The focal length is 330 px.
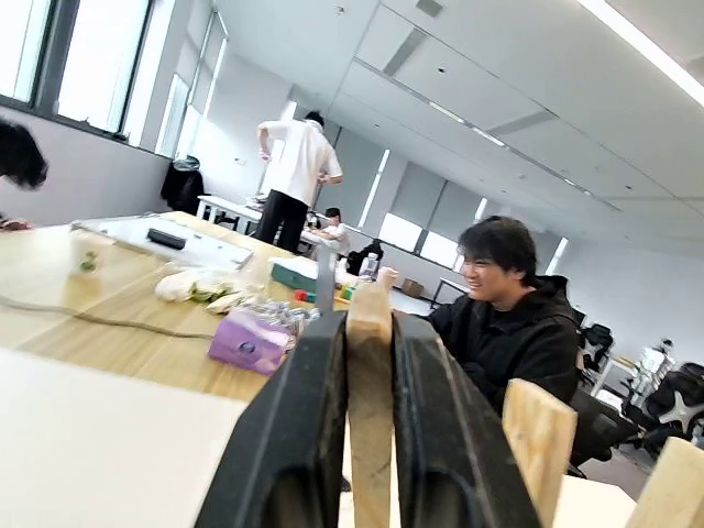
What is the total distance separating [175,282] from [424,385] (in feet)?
2.575

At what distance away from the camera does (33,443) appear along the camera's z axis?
301 mm

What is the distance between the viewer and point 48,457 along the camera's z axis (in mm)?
295

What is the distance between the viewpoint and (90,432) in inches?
13.34

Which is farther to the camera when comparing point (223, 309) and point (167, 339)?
point (223, 309)

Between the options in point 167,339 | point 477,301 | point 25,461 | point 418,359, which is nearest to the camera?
point 418,359

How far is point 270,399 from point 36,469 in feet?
1.211

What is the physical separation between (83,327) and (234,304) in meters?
0.291

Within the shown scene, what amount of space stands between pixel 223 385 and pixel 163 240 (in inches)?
28.82

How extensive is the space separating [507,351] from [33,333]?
95.2cm

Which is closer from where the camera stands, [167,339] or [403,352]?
[403,352]

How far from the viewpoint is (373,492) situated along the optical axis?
10.1 cm

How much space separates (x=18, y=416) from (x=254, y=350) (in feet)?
0.927

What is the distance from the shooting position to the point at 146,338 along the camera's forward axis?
0.540 m

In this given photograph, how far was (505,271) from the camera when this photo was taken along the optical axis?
915 millimetres

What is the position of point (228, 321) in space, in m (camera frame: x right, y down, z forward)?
(-0.225, 0.056, 0.561)

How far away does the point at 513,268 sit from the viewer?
913 mm

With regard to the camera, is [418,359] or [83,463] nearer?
[418,359]

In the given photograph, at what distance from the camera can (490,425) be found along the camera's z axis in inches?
2.25

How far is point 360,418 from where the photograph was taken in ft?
0.297

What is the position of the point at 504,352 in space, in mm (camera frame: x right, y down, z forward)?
(383, 172, 896)

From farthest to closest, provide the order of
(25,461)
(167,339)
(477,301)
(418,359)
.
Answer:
(477,301) → (167,339) → (25,461) → (418,359)

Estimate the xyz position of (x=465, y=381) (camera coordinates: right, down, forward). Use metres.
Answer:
(0.021, 0.018, 0.067)
